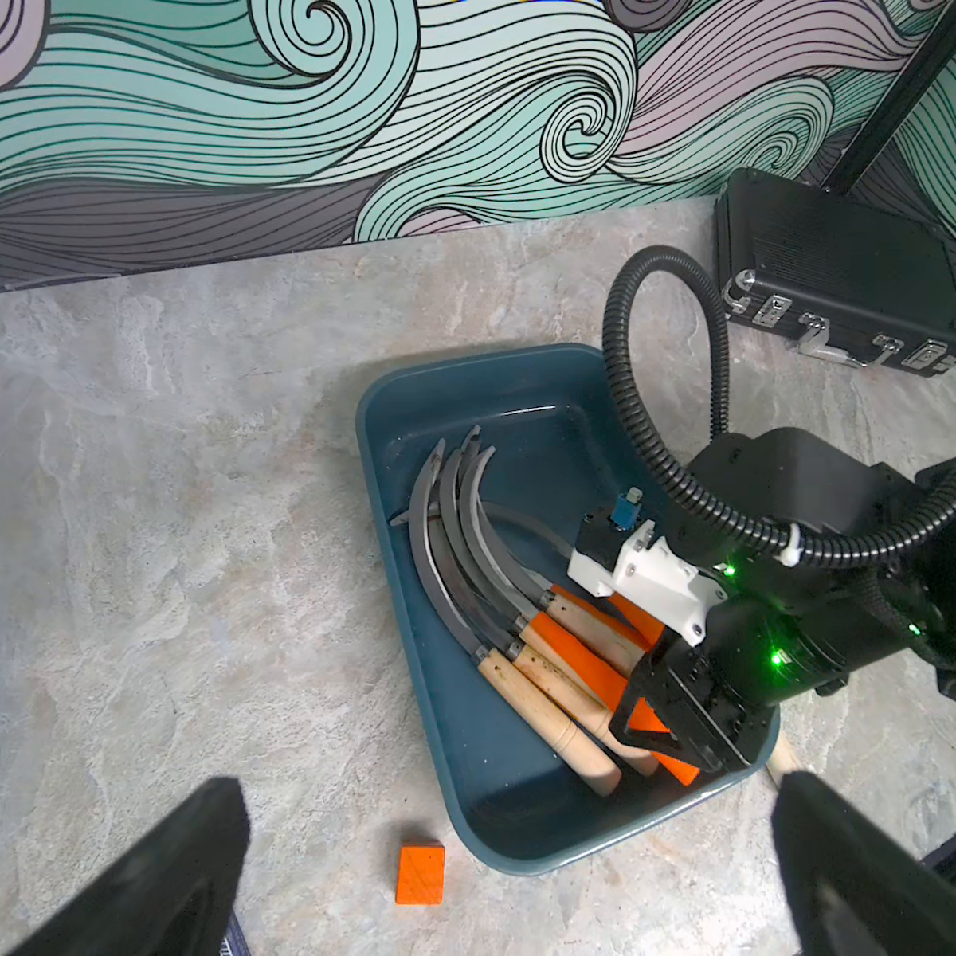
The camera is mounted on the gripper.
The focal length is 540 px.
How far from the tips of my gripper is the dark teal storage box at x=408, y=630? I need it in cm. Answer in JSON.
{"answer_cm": 27.7}
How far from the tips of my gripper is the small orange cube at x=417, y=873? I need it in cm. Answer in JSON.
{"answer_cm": 30.8}
